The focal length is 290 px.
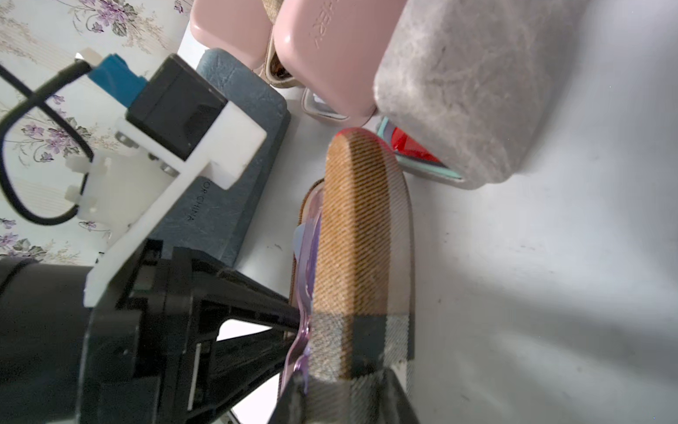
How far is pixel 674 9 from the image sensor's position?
11.4 cm

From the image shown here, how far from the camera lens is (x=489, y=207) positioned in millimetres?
136

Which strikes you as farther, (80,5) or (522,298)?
(80,5)

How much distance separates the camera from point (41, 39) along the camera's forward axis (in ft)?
1.59

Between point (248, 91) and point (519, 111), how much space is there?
0.18m

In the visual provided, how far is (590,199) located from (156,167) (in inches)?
7.09

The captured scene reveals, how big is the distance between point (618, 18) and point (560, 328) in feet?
0.39

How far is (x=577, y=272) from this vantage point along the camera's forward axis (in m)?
0.11

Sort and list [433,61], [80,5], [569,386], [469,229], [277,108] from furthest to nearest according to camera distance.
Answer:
[80,5], [277,108], [469,229], [569,386], [433,61]

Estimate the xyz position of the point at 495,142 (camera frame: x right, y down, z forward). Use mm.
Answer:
(56, -23, 106)

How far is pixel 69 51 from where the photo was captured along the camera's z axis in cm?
51.1

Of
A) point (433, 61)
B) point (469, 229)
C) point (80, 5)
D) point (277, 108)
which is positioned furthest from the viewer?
point (80, 5)

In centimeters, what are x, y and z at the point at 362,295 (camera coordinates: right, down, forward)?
(0.7, 2.2, 8.2)

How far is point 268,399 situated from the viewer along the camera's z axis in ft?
0.63

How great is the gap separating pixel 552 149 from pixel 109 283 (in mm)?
184

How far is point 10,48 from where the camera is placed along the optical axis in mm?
465

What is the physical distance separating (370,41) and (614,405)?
0.18m

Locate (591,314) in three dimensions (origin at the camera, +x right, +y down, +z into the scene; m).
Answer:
(0.091, 0.035, 0.106)

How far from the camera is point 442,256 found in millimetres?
145

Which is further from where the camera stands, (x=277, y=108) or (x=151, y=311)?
(x=277, y=108)

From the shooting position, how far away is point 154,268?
0.412 feet

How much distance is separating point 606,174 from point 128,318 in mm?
178
